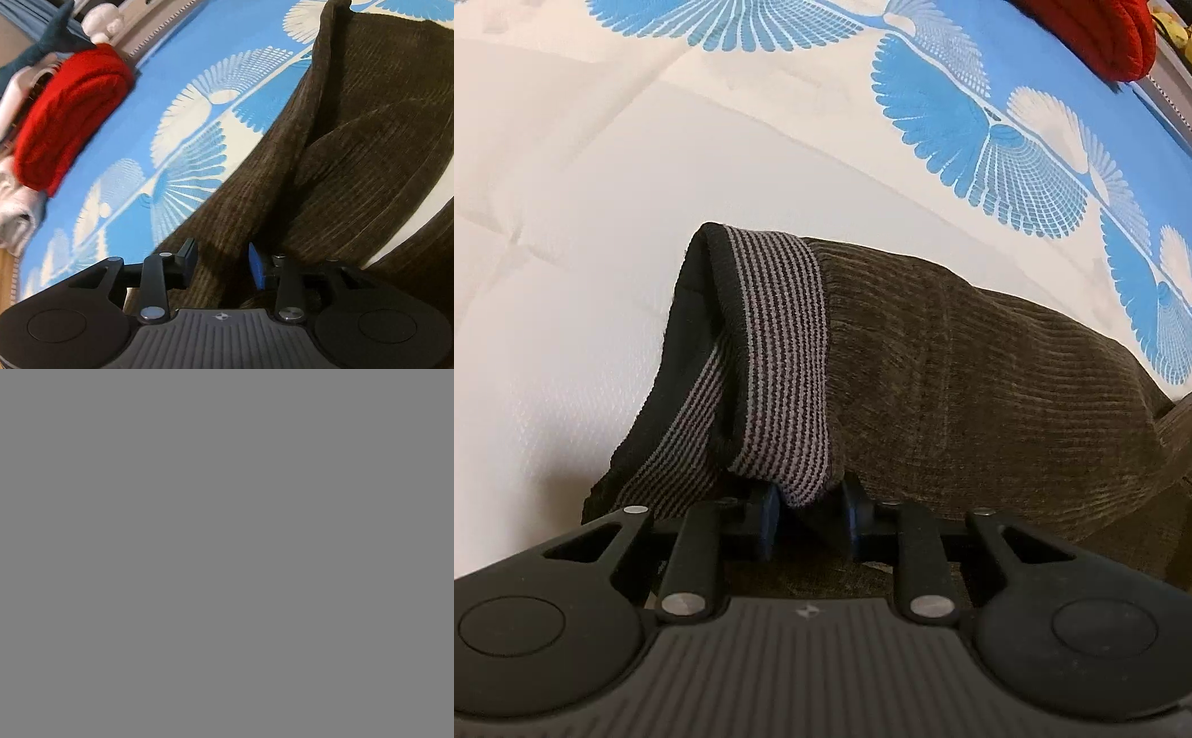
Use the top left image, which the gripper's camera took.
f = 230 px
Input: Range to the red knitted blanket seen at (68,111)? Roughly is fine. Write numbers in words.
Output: twenty-three inches
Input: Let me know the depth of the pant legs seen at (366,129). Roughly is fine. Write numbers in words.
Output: seven inches
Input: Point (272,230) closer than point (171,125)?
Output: yes
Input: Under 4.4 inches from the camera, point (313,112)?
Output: no
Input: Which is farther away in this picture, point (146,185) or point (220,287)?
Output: point (146,185)
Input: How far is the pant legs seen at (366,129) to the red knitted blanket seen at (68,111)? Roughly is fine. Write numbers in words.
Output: thirty inches
